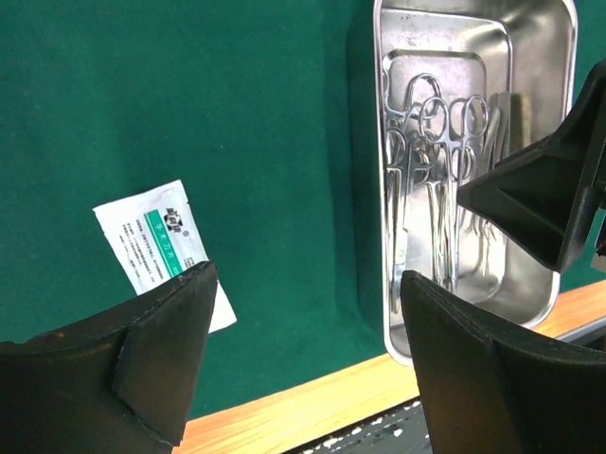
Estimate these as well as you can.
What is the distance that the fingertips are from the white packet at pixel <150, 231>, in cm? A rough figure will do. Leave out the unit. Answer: 10
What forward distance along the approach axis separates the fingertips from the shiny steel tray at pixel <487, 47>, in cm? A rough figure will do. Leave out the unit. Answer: 20
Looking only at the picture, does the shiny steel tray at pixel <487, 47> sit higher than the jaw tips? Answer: yes
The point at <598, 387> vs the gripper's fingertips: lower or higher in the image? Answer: lower
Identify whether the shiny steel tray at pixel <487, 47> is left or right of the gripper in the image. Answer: right
